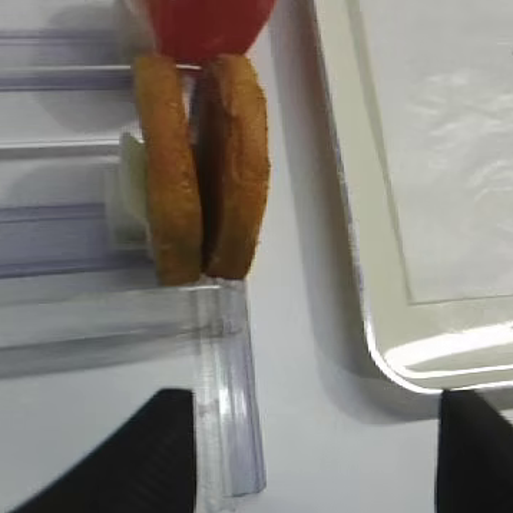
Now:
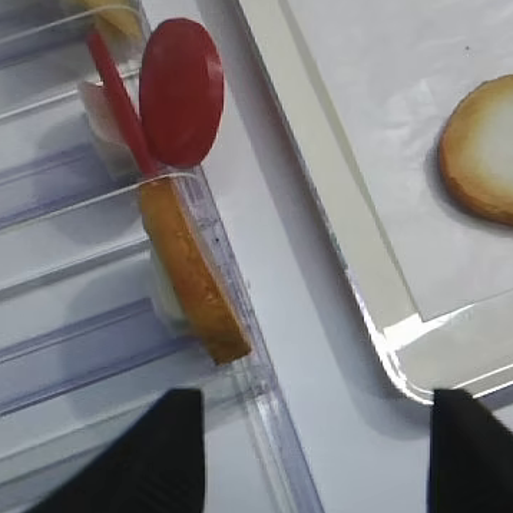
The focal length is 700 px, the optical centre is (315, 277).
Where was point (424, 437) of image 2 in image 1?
[388, 422]
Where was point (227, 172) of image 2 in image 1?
hidden
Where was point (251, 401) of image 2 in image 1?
[208, 340]
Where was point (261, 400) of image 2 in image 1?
[221, 341]
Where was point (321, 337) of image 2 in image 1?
[302, 292]
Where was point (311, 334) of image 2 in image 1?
[292, 286]
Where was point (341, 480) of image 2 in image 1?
[289, 446]
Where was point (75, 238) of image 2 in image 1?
[60, 121]
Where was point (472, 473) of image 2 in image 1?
on the gripper
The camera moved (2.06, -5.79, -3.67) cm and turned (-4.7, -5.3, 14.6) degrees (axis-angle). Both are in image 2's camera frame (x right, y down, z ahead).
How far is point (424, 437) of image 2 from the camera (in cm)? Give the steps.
In image 1: (388, 422)
Lens distortion: small
With the camera's turn undone = (388, 422) rotated by (4.7, 5.3, -14.6) degrees = (480, 334)
Parallax in y = 334 - 437 = -103 px
Pixels from centre = 334 - 277 = 57 px
Depth = (focal length * move down - pixels from centre * move ahead) / parallax = (700 * (-5.79) - 57 * (-3.67)) / (-103) = (-4053 - (-209.19)) / (-103) = -3843.81 / (-103) = 37.3 cm
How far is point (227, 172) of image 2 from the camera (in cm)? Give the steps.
In image 1: hidden, so can't triangulate
Depth by eye: about 42.4 cm
